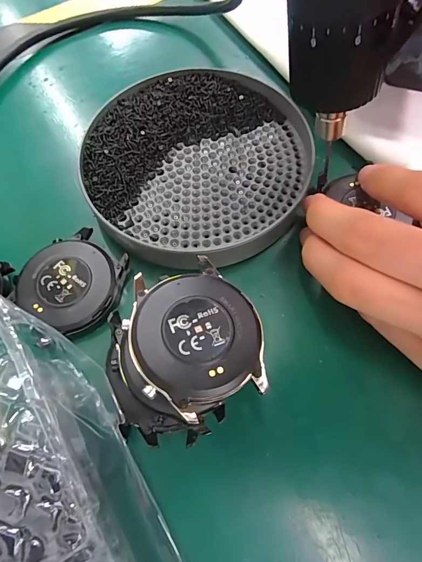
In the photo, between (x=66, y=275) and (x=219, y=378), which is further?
(x=66, y=275)

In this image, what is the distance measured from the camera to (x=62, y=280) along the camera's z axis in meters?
0.161

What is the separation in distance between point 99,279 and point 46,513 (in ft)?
0.297

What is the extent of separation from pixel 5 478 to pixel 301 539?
0.762 ft

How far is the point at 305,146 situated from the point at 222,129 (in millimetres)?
45

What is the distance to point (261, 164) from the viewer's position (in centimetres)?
18.8

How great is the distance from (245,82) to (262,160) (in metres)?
0.050

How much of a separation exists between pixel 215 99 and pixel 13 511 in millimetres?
198

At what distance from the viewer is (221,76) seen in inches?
8.00

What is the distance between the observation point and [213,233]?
173mm

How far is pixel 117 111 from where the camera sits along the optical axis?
0.635 feet

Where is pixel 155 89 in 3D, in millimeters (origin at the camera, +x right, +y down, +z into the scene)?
(-31, -106, 201)

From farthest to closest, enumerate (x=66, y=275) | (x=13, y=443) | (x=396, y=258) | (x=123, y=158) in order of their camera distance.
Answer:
(x=123, y=158) → (x=66, y=275) → (x=396, y=258) → (x=13, y=443)

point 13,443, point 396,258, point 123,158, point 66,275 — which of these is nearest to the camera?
point 13,443

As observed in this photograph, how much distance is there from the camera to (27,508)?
98mm

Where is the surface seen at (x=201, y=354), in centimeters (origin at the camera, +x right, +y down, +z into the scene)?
(-0.3, 2.4, 11.8)

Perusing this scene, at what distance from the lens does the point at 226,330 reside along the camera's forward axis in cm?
12.3

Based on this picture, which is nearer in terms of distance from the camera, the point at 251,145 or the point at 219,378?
the point at 219,378

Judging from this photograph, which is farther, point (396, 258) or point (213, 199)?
point (213, 199)

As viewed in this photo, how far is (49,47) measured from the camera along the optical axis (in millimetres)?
247

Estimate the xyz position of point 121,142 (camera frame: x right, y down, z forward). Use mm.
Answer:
(-46, -71, 186)

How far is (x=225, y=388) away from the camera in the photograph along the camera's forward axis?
116mm
